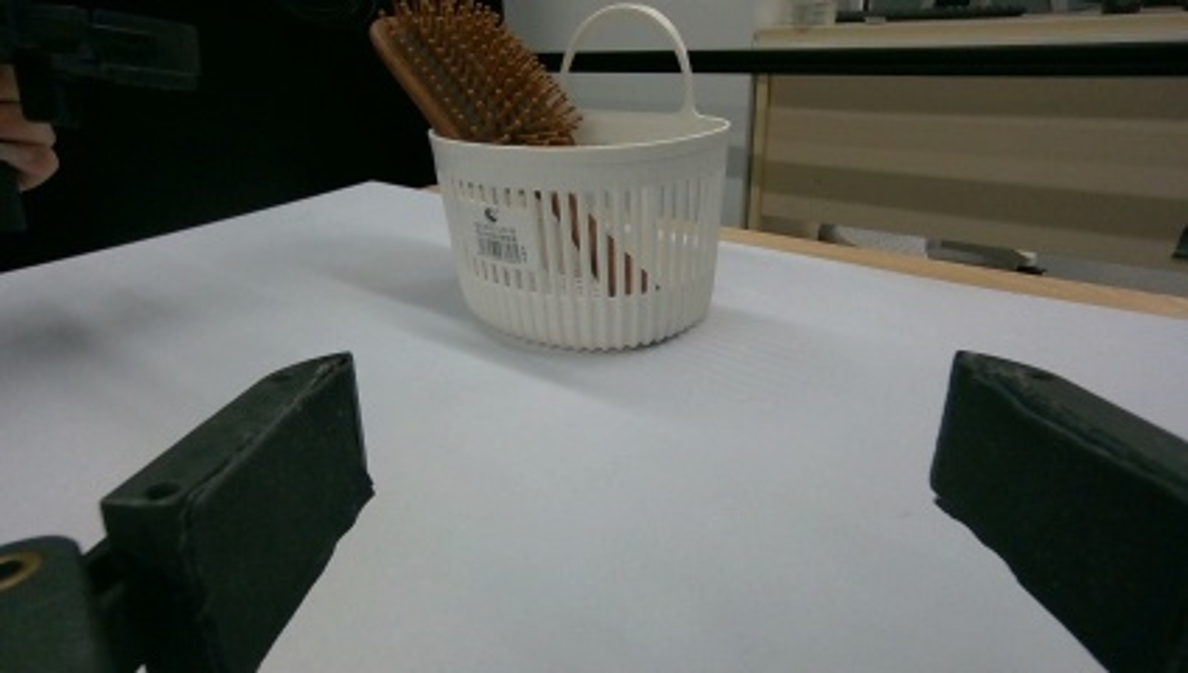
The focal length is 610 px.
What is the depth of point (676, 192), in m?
0.276
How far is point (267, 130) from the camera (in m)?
1.046
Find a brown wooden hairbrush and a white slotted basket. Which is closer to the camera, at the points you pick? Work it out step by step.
Brown wooden hairbrush: pixel (469, 71), depth: about 32.9 cm
White slotted basket: pixel (589, 259), depth: about 28.0 cm
Compare the depths: 28.0 < 32.9
Answer: white slotted basket
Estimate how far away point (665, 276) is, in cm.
29.4
